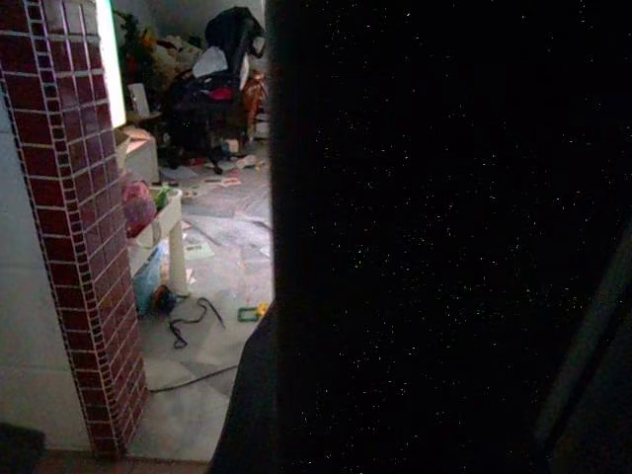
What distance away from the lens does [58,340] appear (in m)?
0.75

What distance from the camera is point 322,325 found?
6.6 centimetres

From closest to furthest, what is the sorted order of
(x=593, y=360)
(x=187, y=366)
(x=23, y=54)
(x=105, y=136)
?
1. (x=593, y=360)
2. (x=23, y=54)
3. (x=105, y=136)
4. (x=187, y=366)

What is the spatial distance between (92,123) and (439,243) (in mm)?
723

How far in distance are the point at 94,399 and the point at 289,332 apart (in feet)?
3.01

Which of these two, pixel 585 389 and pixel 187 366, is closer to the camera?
pixel 585 389

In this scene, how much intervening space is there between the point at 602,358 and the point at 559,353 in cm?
4.1

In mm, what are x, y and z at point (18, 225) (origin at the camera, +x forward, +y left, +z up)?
(637, 470, 12)

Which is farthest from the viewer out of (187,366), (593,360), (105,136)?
(187,366)

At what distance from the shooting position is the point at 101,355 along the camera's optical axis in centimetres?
76.4

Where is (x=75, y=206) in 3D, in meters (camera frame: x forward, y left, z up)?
(0.626, 0.374, 0.041)

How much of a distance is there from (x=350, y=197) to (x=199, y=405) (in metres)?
1.12

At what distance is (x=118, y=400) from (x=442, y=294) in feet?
3.13

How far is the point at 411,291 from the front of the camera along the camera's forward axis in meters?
0.06

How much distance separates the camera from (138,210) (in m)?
1.00

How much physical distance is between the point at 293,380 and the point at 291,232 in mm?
26

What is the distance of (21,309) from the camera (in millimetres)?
717

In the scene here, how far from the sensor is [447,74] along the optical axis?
5.6cm

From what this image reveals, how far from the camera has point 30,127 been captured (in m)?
0.56

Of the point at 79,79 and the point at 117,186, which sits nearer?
the point at 79,79

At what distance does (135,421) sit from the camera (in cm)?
95.1

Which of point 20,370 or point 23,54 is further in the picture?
point 20,370

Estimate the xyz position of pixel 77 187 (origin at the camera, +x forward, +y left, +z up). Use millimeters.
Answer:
(621, 367, 72)
